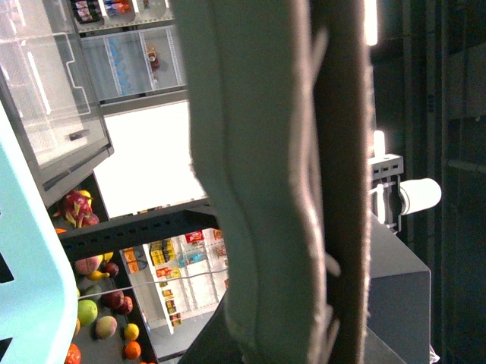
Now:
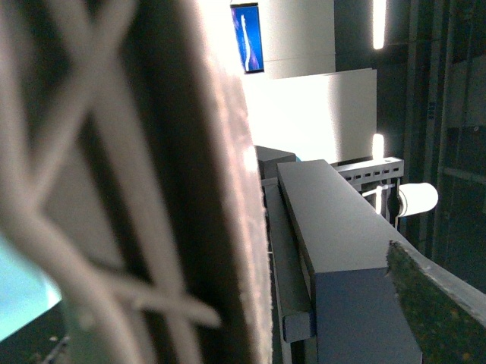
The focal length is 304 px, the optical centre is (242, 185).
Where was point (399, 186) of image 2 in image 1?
[400, 184]
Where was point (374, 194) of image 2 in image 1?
[375, 193]
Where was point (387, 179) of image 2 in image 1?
[387, 177]
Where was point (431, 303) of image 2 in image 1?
on the gripper
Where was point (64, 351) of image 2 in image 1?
on the gripper
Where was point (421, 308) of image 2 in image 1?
on the gripper
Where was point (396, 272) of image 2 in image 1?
on the gripper
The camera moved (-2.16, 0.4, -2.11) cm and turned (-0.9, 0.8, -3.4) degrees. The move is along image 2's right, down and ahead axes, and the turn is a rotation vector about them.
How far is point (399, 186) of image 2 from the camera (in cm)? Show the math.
In image 1: (400, 184)
Lens distortion: small
Without the rotation = (400, 184) rotated by (0.9, -0.8, 3.4) degrees = (395, 188)
Disparity in x = 395 − 399 = -4 px, too small to triangulate
Estimated depth ≈ 77.1 cm
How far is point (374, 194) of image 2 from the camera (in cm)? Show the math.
In image 1: (375, 193)
Lens distortion: small
Without the rotation = (375, 193) rotated by (0.9, -0.8, 3.4) degrees = (369, 196)
Disparity in x = 369 − 374 = -5 px, too small to triangulate
Estimated depth ≈ 77.8 cm
